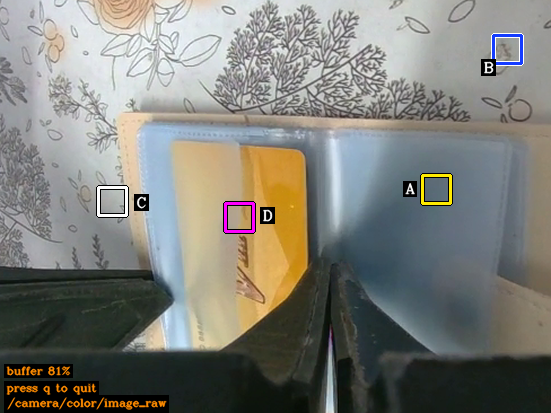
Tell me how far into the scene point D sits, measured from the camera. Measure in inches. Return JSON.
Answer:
{"value_in": 6.5}
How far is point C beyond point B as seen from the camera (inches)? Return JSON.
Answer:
{"value_in": 4.0}
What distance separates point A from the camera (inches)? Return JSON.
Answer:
{"value_in": 5.0}
